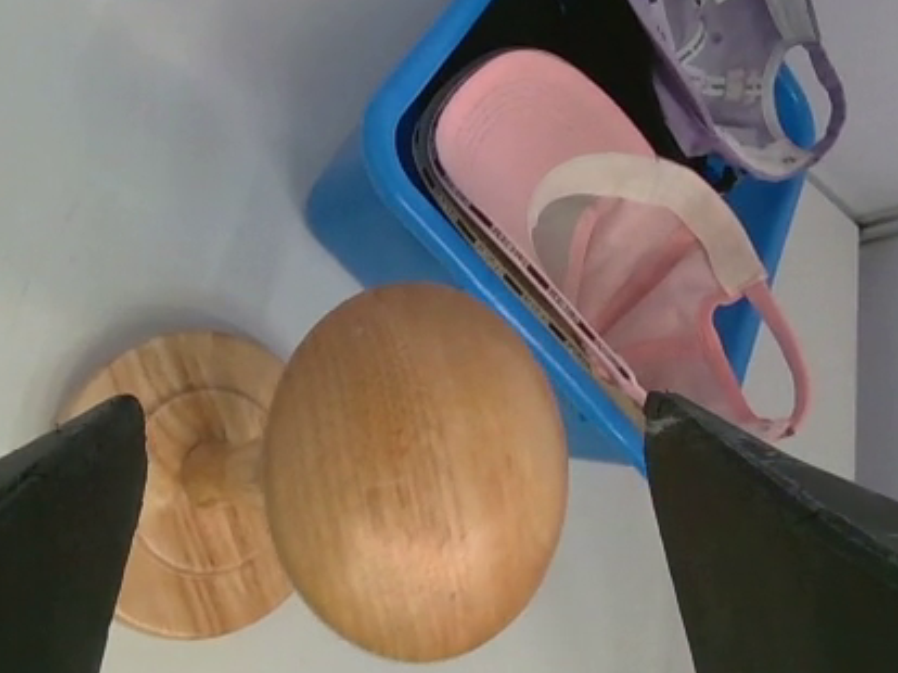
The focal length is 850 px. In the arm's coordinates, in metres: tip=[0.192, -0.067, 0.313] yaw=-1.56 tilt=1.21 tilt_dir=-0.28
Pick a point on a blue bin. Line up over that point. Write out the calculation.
Blue bin: pixel (371, 213)
Spot straight below the gripper: (5, 480)
Offset right in the image ≈ 0.152 m
Offset up in the image ≈ 0.139 m
Image right, in the arm's axes = (cos(yaw), sin(yaw)) = (cos(-1.56), sin(-1.56)) = (0.011, -1.000)
Image up, in the arm's axes = (-sin(yaw), cos(yaw)) = (1.000, 0.011)
Move = offset right × image right + offset up × image up = 0.152 × (0.011, -1.000) + 0.139 × (1.000, 0.011) = (0.141, -0.150) m
Target = tip + move = (0.192, -0.067) + (0.141, -0.150) = (0.333, -0.217) m
Length of the move = √(0.141² + (-0.150)²) = 0.206 m
Lined up before moving (within 0.02 m)? 0.206 ≥ 0.02, so no
